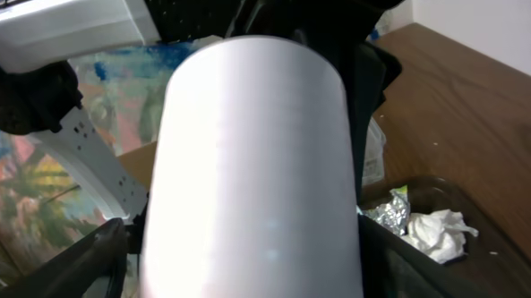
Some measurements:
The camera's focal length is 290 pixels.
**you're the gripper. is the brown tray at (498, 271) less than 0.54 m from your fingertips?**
yes

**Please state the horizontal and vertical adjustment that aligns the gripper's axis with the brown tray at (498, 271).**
0.311 m to the right, then 0.226 m down

